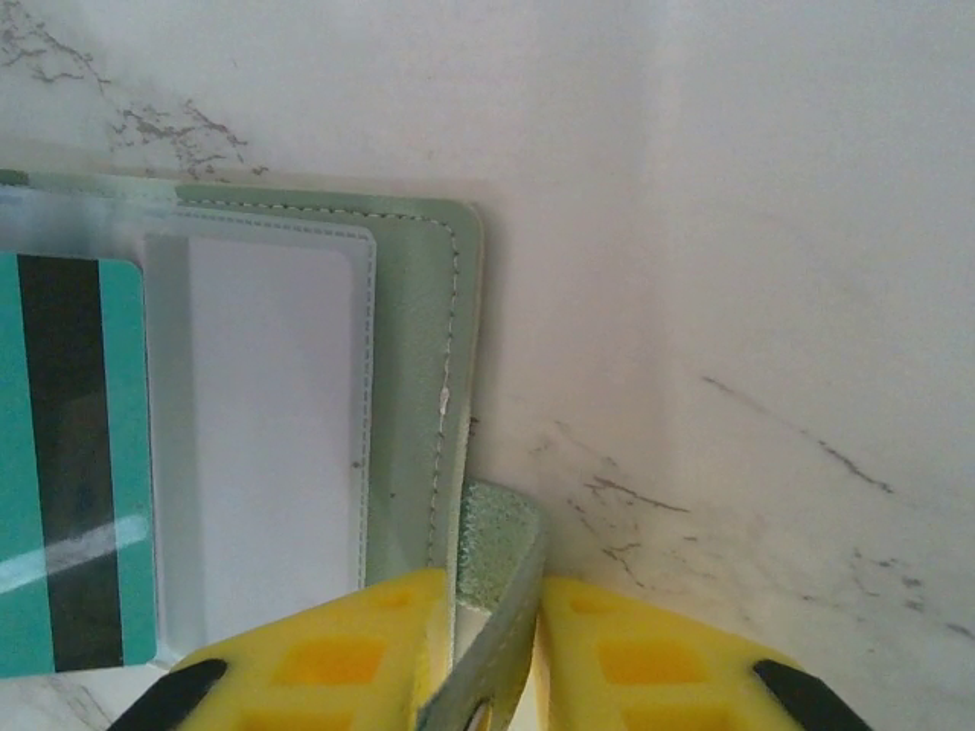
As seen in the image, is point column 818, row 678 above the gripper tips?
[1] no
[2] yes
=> [1] no
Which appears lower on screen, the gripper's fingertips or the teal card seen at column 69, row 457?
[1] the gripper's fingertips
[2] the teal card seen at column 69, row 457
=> [1] the gripper's fingertips
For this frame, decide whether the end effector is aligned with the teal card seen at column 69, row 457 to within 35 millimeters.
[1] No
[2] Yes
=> [1] No
